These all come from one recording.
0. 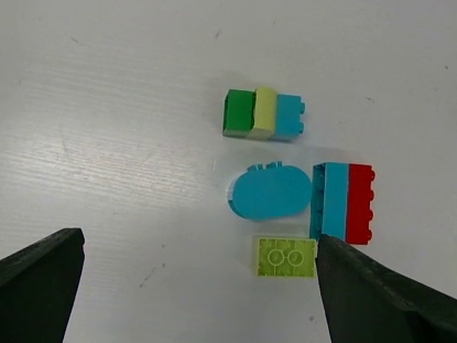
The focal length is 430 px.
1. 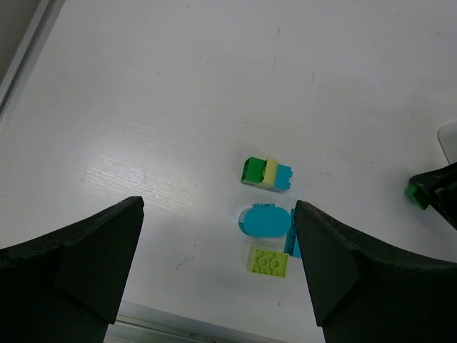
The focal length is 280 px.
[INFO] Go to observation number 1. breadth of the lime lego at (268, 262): 3.1 centimetres
